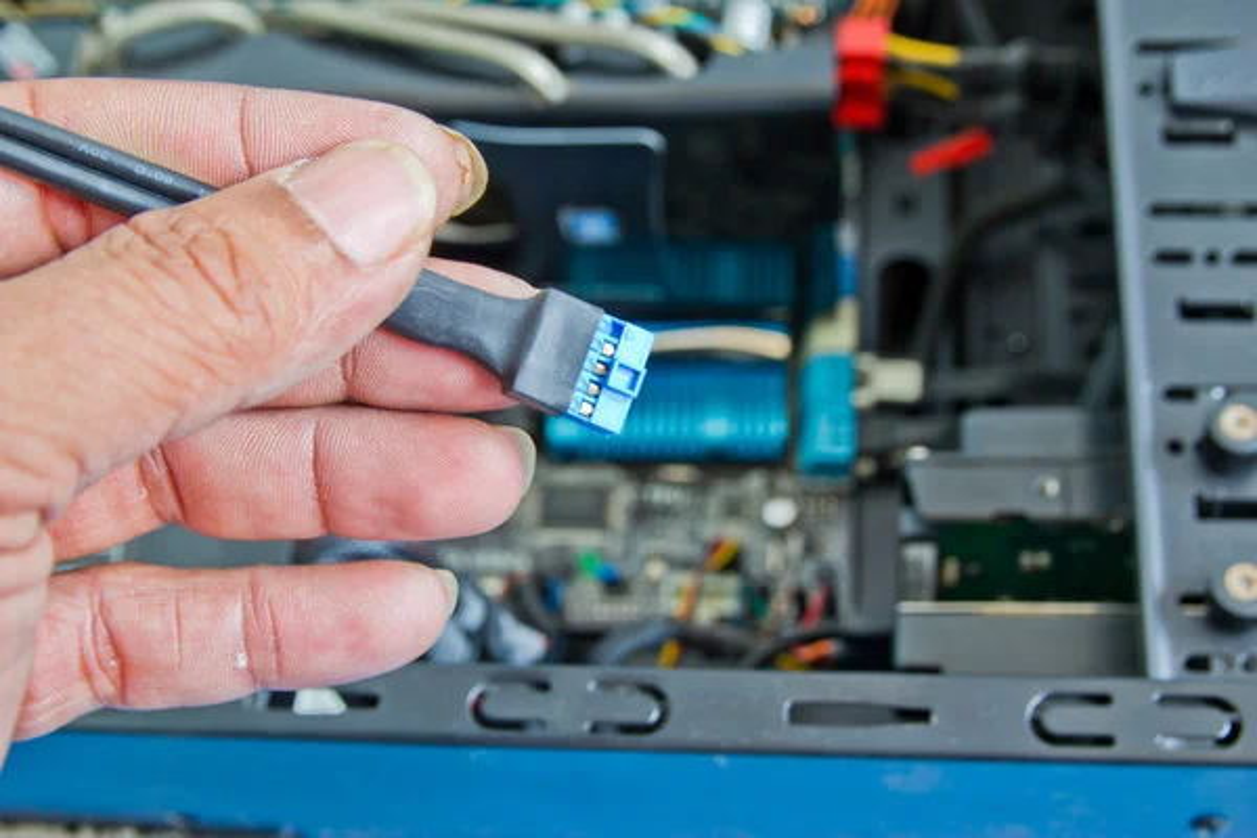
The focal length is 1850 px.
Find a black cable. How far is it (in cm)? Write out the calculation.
Position in the image: (968, 248)
Edges: (912, 344), (1054, 174)
Size in pixels = √((1054 − 912)² + (344 − 174)²) = 222 px
True size ≈ 6.7 cm
Depth = focal length × true size ÷ size in pixels = 1850 × 6.7 ÷ 222 = 55.8 cm
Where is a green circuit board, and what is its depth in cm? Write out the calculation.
Position in the image: (1035, 562)
Edges: (939, 560), (1136, 562)
Size in pixels = √((1136 − 939)² + (562 − 560)²) = 197 px
True size ≈ 5.1 cm
Depth = focal length × true size ÷ size in pixels = 1850 × 5.1 ÷ 197 = 47.9 cm
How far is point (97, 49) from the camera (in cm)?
55.1
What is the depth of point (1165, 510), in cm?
45.1
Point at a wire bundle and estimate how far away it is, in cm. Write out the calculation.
Position in the image: (694, 591)
Edges: (660, 665), (725, 541)
Size in pixels = √((725 − 660)² + (665 − 541)²) = 140 px
True size ≈ 4.2 cm
Depth = focal length × true size ÷ size in pixels = 1850 × 4.2 ÷ 140 = 55.5 cm
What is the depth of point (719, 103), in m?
0.527
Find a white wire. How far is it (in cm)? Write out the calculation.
Position in the image: (725, 342)
Edges: (654, 338), (792, 344)
Size in pixels = √((792 − 654)² + (344 − 338)²) = 138 px
True size ≈ 4.4 cm
Depth = focal length × true size ÷ size in pixels = 1850 × 4.4 ÷ 138 = 59.0 cm
